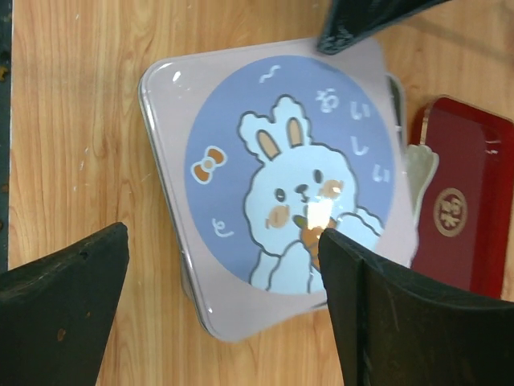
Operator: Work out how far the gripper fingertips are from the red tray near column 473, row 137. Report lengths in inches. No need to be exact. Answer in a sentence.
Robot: It measures 16 inches.
